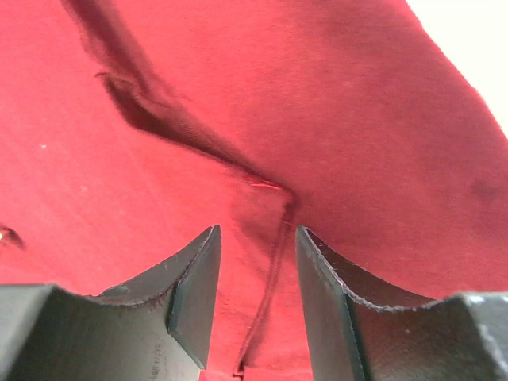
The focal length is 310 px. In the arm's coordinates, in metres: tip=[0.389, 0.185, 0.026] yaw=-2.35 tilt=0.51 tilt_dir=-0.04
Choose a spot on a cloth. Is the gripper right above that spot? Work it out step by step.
Cloth: pixel (161, 121)
Going straight down, the gripper lands at: (268, 216)
Offset right in the image ~ -0.058 m
Offset up in the image ~ 0.046 m
Image right, in the arm's axes = (cos(yaw), sin(yaw)) = (cos(-2.35), sin(-2.35)) = (-0.703, -0.711)
Image up, in the arm's axes = (-sin(yaw), cos(yaw)) = (0.711, -0.703)
Move = offset right * image right + offset up * image up = -0.058 * (-0.703, -0.711) + 0.046 * (0.711, -0.703) = (0.073, 0.009) m
Target = tip + move = (0.389, 0.185) + (0.073, 0.009) = (0.462, 0.194) m
Distance to move = sqrt(0.073**2 + 0.009**2) = 0.074 m
Lined up (within 0.02 m)? 0.074 >= 0.02, so no
